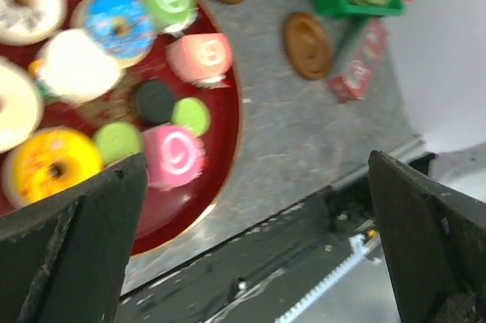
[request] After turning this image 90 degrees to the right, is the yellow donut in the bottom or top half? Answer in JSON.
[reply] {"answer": "top"}
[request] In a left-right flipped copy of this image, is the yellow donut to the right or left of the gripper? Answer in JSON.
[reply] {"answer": "right"}
